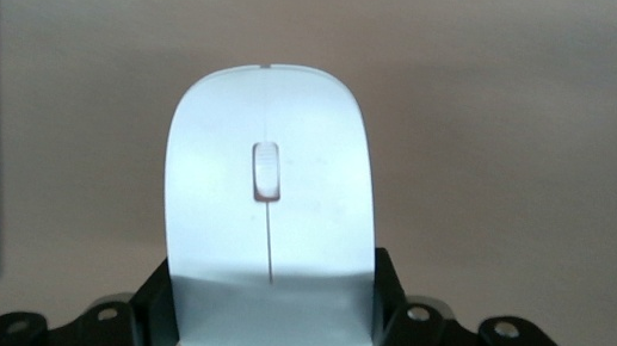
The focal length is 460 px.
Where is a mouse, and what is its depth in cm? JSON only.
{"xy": [269, 192], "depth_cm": 13.1}
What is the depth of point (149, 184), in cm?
27.4
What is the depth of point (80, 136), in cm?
27.0
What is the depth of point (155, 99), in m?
0.264
